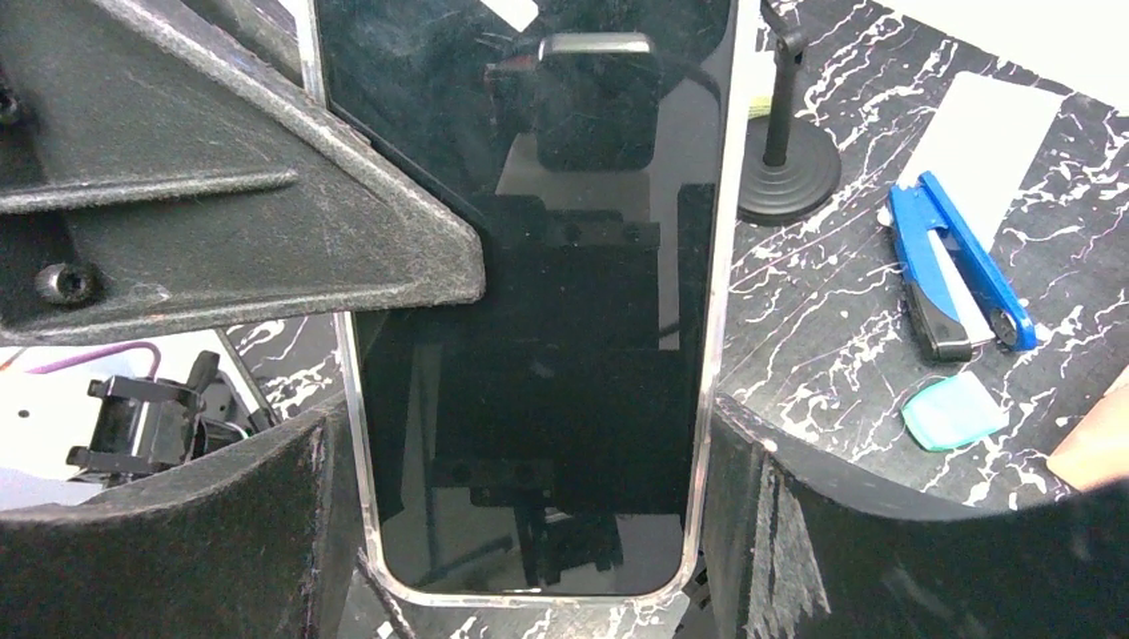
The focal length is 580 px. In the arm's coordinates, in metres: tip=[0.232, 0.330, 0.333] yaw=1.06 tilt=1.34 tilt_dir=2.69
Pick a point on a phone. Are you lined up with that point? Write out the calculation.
Phone: at (530, 393)
Where the gripper would land if lowered vertically: (535, 393)
Gap right in the image ≈ 0.009 m
Gap up in the image ≈ -0.011 m
Image right, in the arm's axes = (cos(yaw), sin(yaw)) = (cos(1.06), sin(1.06)) = (0.489, 0.872)
Image up, in the arm's axes = (-sin(yaw), cos(yaw)) = (-0.872, 0.489)
Move = gap right × image right + gap up × image up = 0.009 × (0.489, 0.872) + (-0.011) × (-0.872, 0.489) = (0.014, 0.002) m
Target = tip + move = (0.232, 0.330) + (0.014, 0.002) = (0.246, 0.332) m
Length of the move = √(0.014² + 0.002²) = 0.014 m
Lined up (within 0.02 m)? 0.014 < 0.02, so yes
